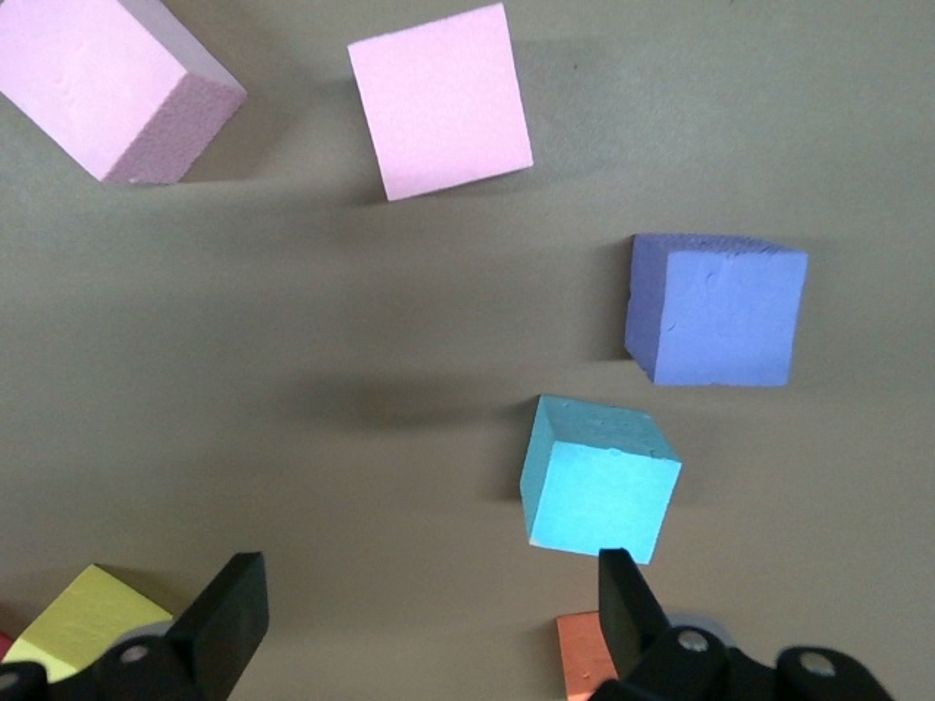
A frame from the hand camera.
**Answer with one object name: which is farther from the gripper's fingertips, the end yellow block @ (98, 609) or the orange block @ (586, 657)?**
the end yellow block

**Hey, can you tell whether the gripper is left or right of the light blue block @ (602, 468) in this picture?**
left

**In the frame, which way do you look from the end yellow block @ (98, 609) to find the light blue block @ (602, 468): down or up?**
up

